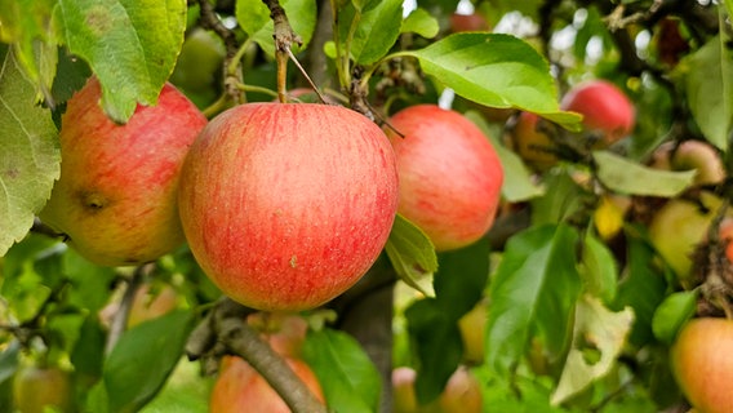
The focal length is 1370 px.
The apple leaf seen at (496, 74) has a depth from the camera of 20.5 inches.
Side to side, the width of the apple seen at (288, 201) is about 3.0 inches.
